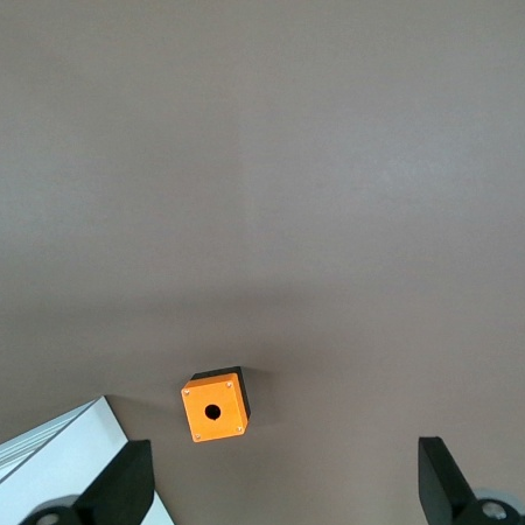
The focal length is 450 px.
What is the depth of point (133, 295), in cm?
65.1
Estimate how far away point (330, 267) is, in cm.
63.8
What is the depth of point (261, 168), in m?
0.62
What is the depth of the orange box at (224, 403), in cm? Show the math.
Physical span ≈ 8.2 cm
Opposite edges: (186, 411), (246, 399)
Apparent span = √((246 - 186)² + (411 - 399)²) = 61 px
Depth = focal length · physical span / apparent span = 450 · 8.2 / 61 = 60.5 cm
